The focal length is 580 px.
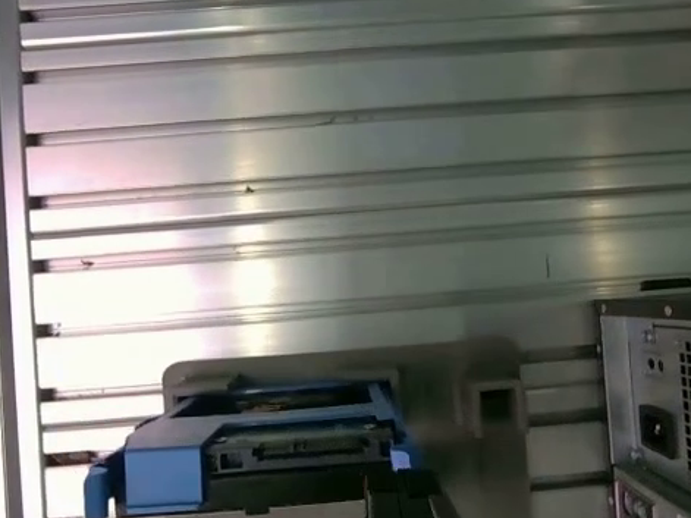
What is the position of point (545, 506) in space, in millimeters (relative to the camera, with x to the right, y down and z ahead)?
(124, 154, 353)

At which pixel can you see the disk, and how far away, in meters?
(261, 442), 0.209 meters

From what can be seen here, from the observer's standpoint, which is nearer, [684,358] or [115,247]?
[684,358]

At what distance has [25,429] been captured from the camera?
0.36 m

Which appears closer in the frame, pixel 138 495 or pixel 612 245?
pixel 138 495

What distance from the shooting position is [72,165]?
1.211ft

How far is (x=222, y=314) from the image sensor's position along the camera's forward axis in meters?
0.36

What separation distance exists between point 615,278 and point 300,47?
248mm

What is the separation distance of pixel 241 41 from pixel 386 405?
0.25m

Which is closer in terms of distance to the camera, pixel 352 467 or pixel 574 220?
pixel 352 467

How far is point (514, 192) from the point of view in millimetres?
368

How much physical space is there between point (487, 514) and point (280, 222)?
0.22 meters

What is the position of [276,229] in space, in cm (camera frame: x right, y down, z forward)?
(-4.3, -1.8, 36.7)

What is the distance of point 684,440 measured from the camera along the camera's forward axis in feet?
0.96

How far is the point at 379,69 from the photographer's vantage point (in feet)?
1.22

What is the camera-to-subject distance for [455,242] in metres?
0.37

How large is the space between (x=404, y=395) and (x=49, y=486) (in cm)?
22.5

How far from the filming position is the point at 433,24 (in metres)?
0.38
